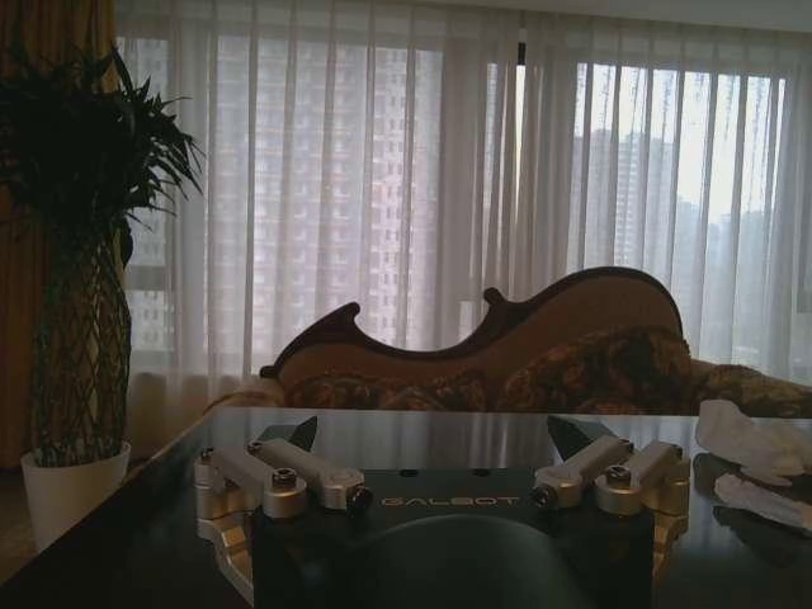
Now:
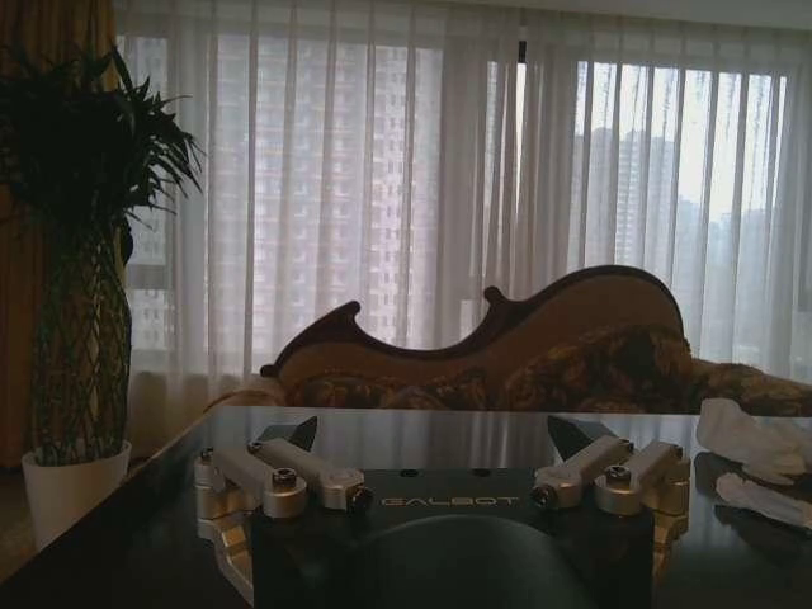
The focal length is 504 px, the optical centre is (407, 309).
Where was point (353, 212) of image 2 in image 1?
[353, 213]
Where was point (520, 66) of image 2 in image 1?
[520, 68]
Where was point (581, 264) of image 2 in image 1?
[581, 265]
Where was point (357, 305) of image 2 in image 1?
[356, 306]
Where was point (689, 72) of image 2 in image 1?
[688, 74]
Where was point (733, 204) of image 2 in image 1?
[733, 206]
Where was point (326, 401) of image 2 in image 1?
[326, 402]
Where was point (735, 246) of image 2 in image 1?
[734, 248]
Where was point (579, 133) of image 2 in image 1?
[578, 135]
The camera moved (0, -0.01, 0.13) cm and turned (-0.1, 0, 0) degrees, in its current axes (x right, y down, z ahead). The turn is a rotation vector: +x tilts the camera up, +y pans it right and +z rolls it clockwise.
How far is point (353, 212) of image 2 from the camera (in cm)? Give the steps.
In image 1: (353, 213)
Lens distortion: small
With the camera's turn undone = (353, 213) rotated by (0.1, 0, 0) degrees = (353, 212)
Disparity in x = 353 - 353 = 0 px, too small to triangulate
Depth by eye ≈ 248.2 cm
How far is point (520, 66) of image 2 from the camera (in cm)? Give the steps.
In image 1: (520, 68)
Lens distortion: small
With the camera's turn undone = (520, 68) rotated by (0.1, 0, 0) degrees = (520, 67)
Disparity in y = 67 - 66 = 1 px, too small to triangulate
Depth by eye ≈ 254.7 cm
